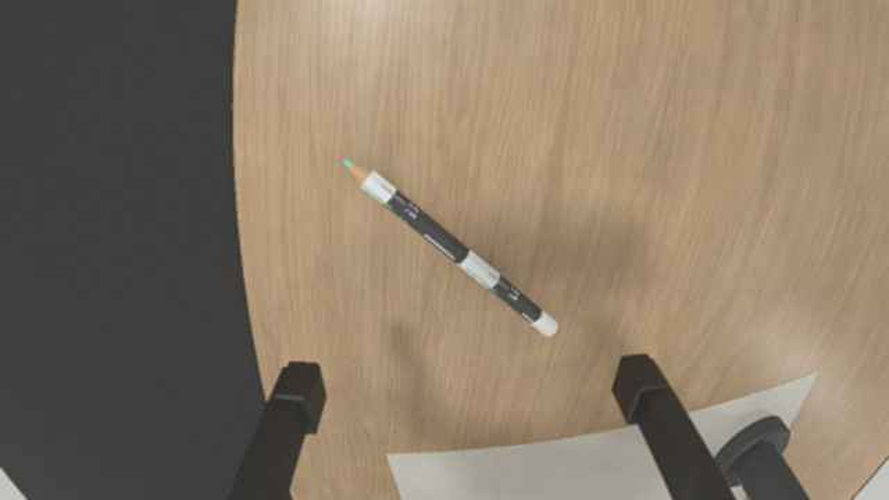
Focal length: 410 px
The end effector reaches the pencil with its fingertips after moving 0.1 inches left, 0.1 inches up and 3.6 inches forward.
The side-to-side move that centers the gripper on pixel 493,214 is 0.7 inches right.
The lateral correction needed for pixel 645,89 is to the right.
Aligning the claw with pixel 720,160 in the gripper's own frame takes 5.8 inches right and 2.0 inches up.
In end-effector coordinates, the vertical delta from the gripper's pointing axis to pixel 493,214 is 0.7 inches up.
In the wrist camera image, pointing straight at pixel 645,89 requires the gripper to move up.
